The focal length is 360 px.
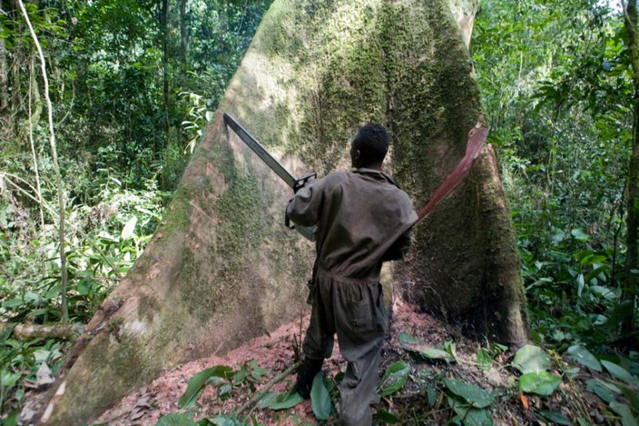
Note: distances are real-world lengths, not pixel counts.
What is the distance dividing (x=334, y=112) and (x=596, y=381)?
2689mm

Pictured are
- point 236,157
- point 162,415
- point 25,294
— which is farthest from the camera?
point 25,294

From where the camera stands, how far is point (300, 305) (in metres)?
3.04

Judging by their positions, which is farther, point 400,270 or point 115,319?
point 400,270

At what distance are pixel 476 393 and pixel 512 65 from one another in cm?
1057

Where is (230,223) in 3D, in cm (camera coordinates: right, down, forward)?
(-68, 8, 274)

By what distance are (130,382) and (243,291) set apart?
90 cm

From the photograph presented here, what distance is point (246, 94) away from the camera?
9.66 feet

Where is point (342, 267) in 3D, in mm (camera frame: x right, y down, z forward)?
(125, 301, 1993)

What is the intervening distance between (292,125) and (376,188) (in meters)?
1.46

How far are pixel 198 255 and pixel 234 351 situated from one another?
29.3 inches

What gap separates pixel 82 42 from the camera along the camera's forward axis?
704 cm

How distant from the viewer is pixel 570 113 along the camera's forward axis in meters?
6.61

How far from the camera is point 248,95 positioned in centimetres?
295

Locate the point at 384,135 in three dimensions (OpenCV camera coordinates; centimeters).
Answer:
(35, -43, 198)

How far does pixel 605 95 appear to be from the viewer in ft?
11.1

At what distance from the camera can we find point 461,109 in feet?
9.34

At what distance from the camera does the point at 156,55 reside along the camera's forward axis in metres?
8.95

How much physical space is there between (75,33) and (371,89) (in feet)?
23.9

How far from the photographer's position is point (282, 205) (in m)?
3.07

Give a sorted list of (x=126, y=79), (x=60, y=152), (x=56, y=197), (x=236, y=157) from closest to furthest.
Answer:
(x=236, y=157) → (x=56, y=197) → (x=60, y=152) → (x=126, y=79)

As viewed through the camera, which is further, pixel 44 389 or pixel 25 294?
pixel 25 294

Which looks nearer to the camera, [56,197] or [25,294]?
[25,294]
